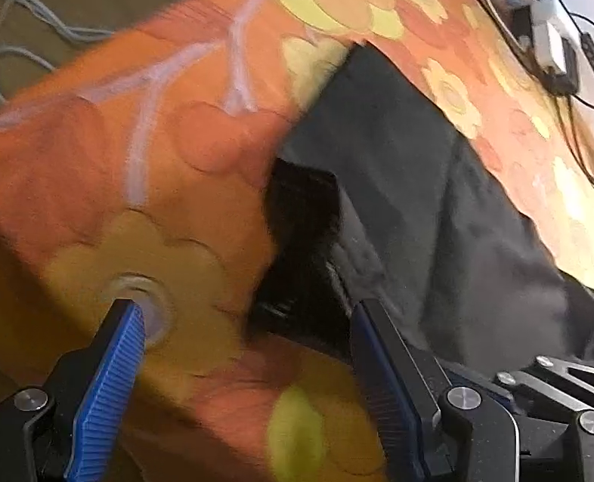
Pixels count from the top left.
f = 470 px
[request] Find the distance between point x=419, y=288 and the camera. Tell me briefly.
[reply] Relative to the camera, point x=419, y=288 sits at a depth of 20.0 centimetres.
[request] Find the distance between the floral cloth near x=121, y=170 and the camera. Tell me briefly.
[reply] Relative to the camera, the floral cloth near x=121, y=170 sits at a depth of 14.9 centimetres.
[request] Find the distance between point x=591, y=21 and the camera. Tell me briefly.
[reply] Relative to the camera, point x=591, y=21 sits at a depth of 49.9 centimetres.
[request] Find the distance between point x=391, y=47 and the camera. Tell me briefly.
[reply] Relative to the camera, point x=391, y=47 sits at a depth of 29.0 centimetres.
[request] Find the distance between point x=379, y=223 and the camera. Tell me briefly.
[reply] Relative to the camera, point x=379, y=223 sits at a depth of 20.0 centimetres.
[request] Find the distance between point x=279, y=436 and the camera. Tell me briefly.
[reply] Relative to the camera, point x=279, y=436 sits at a depth of 15.3 centimetres.
